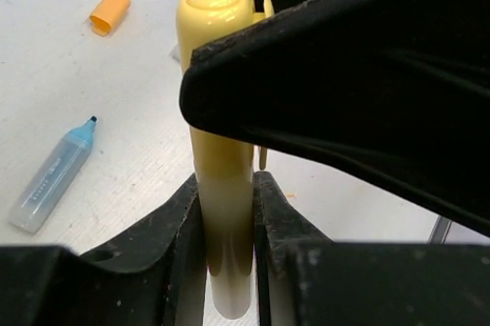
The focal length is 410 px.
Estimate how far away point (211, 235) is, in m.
0.114
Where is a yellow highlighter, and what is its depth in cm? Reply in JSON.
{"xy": [217, 7], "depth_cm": 7.4}
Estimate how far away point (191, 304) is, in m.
0.106
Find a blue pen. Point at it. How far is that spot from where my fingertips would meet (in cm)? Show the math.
Where the fingertips would meet: pixel (232, 179), depth ~ 14.9 cm
Blue pen: pixel (60, 168), depth ~ 31.9 cm
Ahead = object depth - fingertip depth = 31.9 - 14.9 = 17.0 cm
Right of the fingertips ~ -14.0 cm
Down from the fingertips ~ 1.1 cm
Straight-line distance = sqrt(ahead**2 + right**2 + down**2) = sqrt(17.0**2 + (-14.0)**2 + 1.1**2) = 22.1 cm
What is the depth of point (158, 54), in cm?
40.4
